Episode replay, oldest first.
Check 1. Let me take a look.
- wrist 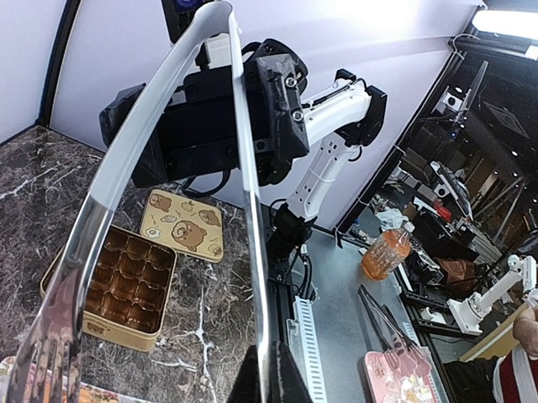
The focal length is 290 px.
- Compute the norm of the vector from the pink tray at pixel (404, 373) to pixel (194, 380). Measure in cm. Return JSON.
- {"estimate_cm": 46.5}
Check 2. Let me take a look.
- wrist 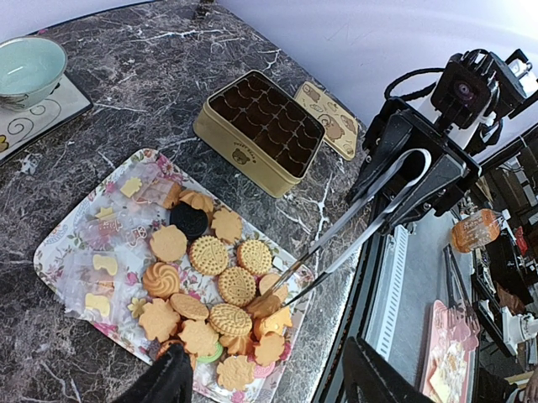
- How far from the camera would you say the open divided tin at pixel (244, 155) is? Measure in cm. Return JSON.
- {"estimate_cm": 41.3}
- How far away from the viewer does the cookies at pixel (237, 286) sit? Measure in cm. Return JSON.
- {"estimate_cm": 33.1}
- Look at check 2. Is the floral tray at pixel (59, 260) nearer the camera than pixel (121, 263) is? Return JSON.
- {"estimate": true}
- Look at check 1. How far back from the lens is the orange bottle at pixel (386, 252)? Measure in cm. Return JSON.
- {"estimate_cm": 78.2}
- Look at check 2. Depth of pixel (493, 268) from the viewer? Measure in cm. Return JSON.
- {"estimate_cm": 269.9}
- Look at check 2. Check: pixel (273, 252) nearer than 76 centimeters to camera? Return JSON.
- {"estimate": true}
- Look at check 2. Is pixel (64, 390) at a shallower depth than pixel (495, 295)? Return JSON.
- {"estimate": true}
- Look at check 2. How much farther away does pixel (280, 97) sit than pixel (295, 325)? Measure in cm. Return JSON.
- {"estimate_cm": 15.8}
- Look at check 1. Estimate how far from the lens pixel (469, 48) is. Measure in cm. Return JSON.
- {"estimate_cm": 54.9}
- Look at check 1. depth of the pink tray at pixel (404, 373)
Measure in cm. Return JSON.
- {"estimate_cm": 51.5}
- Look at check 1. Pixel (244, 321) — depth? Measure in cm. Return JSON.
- {"estimate_cm": 49.9}
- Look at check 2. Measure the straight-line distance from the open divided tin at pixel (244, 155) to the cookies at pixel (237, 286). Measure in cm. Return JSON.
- {"estimate_cm": 18.6}
